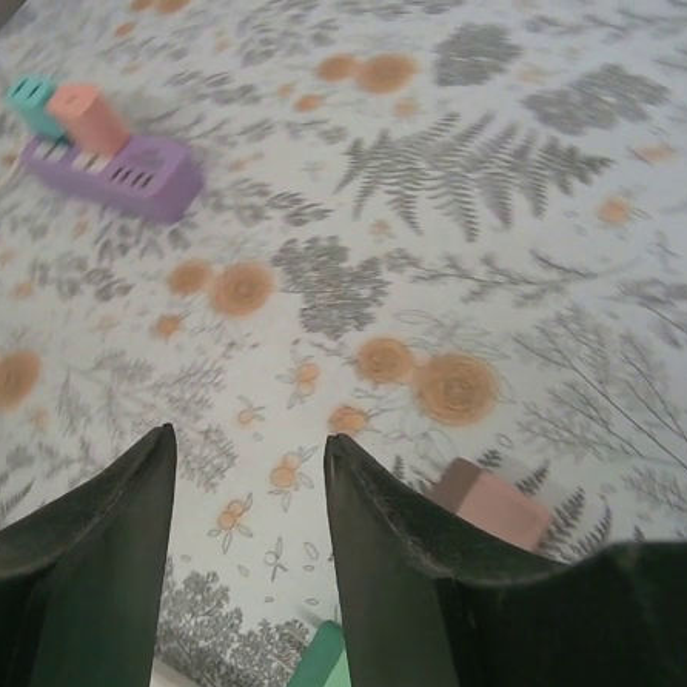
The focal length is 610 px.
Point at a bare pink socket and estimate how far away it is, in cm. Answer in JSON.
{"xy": [493, 504], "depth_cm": 25.0}
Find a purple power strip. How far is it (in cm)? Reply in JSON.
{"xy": [151, 180], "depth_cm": 41.6}
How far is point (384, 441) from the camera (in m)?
0.307
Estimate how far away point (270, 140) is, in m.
0.438
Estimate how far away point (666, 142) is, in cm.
33.0
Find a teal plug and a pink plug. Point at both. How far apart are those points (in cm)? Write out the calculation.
Teal plug: pixel (31, 91), depth ≈ 43.8 cm
Pink plug: pixel (90, 122), depth ≈ 41.6 cm
Difference in the image plane ≈ 5.8 cm
Depth difference = 43.8 − 41.6 = 2.2 cm
Straight-line distance = √(difference in the image plane² + depth difference²) = √(5.8² + 2.2²) = 6.2 cm
